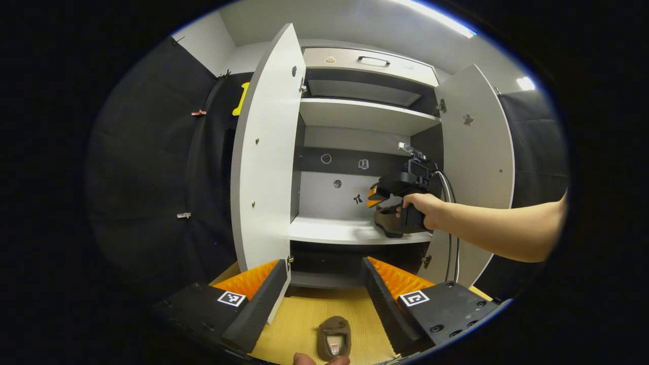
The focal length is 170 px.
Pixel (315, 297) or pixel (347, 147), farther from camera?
Pixel (347, 147).
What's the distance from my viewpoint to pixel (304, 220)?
62.2 cm.
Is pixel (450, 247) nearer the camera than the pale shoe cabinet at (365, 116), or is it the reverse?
Pixel (450, 247).
